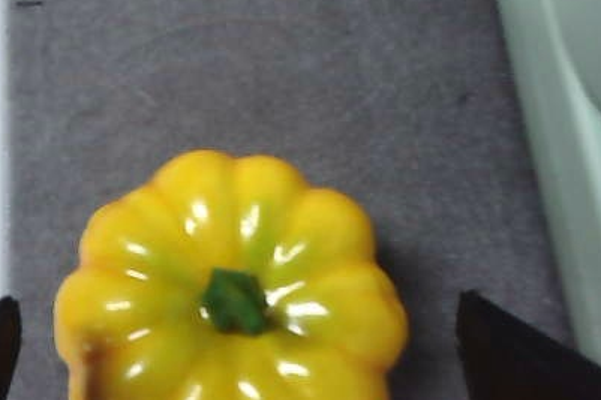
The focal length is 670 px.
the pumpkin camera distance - 12.4 cm
